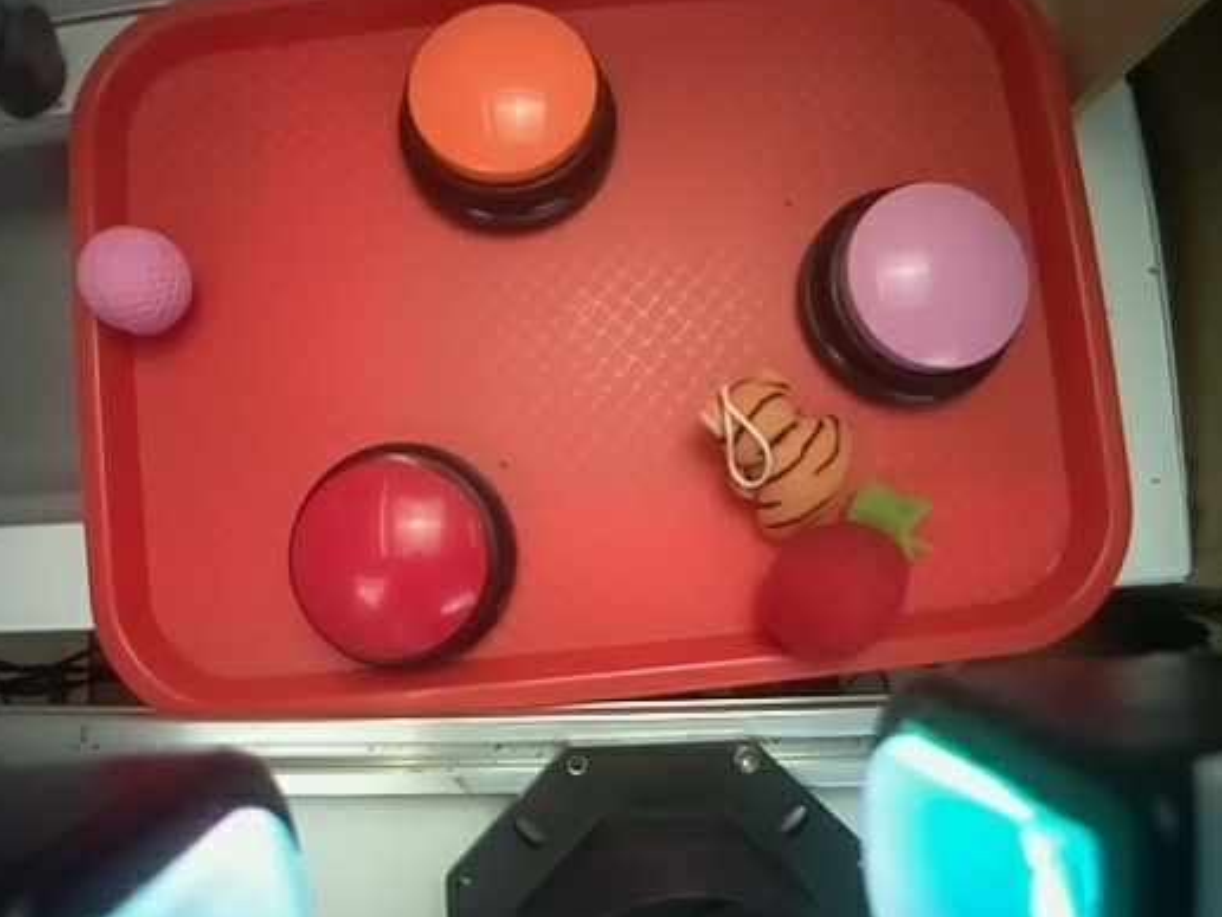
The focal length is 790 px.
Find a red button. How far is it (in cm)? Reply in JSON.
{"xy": [399, 550], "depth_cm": 27.1}
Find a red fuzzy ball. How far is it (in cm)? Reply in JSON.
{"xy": [827, 588], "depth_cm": 27.7}
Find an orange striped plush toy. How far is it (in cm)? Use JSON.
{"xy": [777, 453], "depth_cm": 27.9}
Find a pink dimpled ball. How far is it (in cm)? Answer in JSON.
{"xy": [133, 280], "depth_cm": 28.5}
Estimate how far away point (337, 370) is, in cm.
31.2
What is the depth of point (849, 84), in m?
0.324
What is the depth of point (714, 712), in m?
0.296
